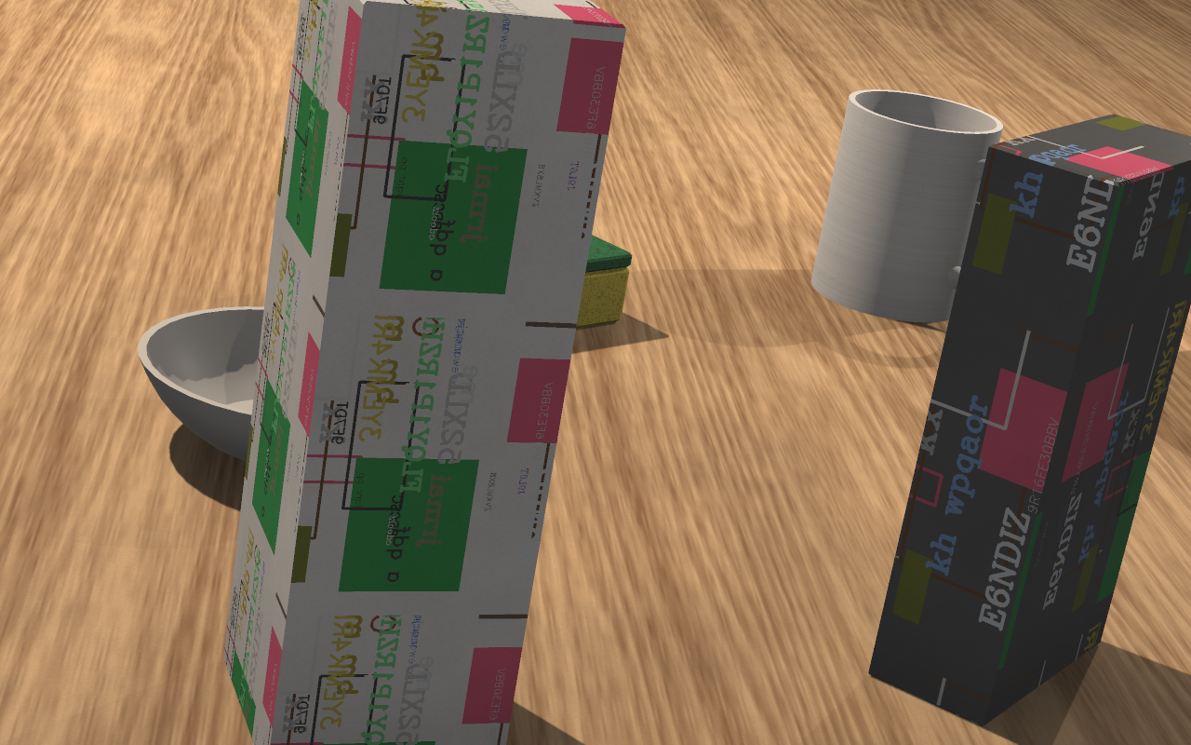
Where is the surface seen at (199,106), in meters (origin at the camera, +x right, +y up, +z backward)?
(-0.217, 0.146, -1.224)

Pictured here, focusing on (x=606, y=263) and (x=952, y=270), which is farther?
(x=952, y=270)

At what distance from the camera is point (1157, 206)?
662 millimetres

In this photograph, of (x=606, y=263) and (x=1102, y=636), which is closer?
(x=1102, y=636)

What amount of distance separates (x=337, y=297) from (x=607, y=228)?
0.59 metres

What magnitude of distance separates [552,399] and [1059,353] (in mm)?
163

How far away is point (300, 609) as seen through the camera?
0.58 metres

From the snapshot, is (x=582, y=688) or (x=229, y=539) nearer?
(x=582, y=688)

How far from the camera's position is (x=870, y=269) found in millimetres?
1061

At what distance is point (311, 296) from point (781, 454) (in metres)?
0.35

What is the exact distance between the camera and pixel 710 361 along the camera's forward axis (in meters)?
0.97

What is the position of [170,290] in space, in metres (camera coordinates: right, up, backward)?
(-0.179, 0.035, -0.942)

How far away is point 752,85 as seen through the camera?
1.50 m

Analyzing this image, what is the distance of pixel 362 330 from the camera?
55.5 centimetres

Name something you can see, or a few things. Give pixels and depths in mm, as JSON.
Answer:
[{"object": "mug", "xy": [902, 204], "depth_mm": 1047}]

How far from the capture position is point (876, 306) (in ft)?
3.49

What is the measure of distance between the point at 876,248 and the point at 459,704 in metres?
0.50

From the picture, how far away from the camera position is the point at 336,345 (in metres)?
0.56
